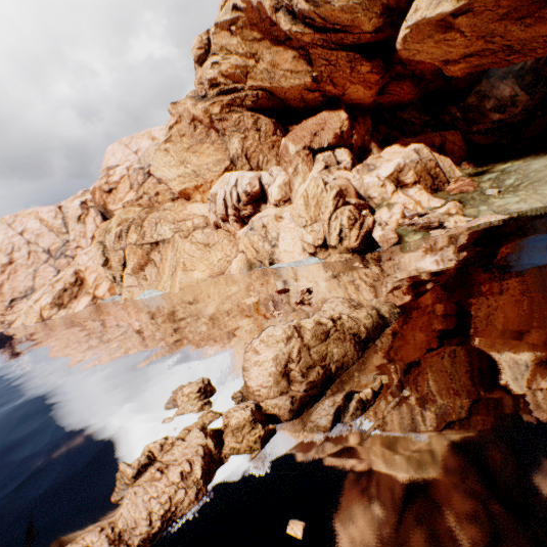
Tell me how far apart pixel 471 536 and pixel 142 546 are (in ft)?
25.1

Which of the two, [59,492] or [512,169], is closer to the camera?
[59,492]

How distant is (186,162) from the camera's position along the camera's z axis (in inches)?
2223

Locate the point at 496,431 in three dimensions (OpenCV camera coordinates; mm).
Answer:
(5674, 4057, 8500)

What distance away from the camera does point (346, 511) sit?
7.60m

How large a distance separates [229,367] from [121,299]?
4261 centimetres

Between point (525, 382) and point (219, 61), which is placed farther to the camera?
point (219, 61)

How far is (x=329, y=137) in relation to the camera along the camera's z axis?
40734 millimetres

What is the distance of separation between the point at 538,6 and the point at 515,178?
13.9 m

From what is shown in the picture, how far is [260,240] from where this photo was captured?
41.4 m

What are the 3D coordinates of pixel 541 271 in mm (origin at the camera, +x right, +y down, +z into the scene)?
(13104, -81, 16669)

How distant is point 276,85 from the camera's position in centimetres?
4360

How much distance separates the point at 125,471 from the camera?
10.2 m

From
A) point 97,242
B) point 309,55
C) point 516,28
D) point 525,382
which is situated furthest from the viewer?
point 97,242

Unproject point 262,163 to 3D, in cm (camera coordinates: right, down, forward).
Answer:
(-187, -1715, 5145)

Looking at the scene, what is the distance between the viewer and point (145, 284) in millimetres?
53174

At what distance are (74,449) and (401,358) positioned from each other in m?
14.5

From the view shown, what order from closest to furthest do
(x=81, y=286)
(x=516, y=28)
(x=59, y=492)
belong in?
1. (x=59, y=492)
2. (x=516, y=28)
3. (x=81, y=286)

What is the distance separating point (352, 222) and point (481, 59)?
60.8 feet

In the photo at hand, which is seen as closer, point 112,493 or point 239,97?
point 112,493

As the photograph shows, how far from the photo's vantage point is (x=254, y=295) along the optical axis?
2984cm

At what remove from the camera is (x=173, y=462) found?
10.1 m

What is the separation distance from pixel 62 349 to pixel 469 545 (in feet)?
125
